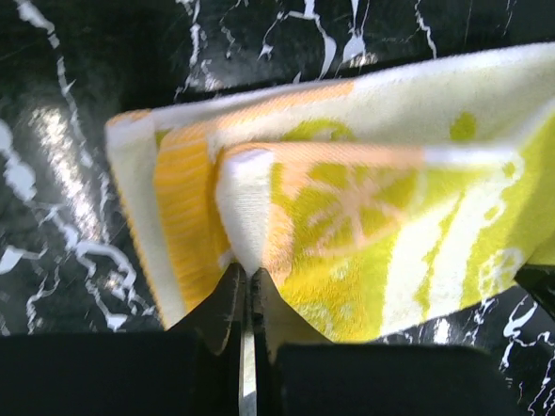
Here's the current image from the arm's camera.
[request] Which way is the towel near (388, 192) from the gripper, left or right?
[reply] right
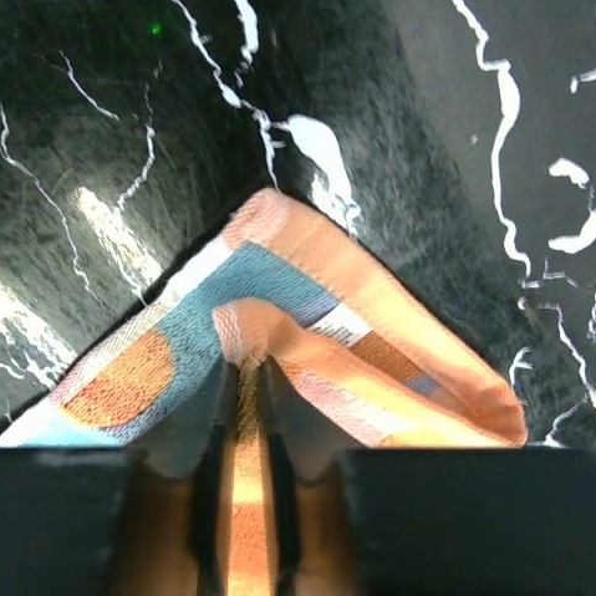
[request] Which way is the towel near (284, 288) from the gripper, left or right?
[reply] right
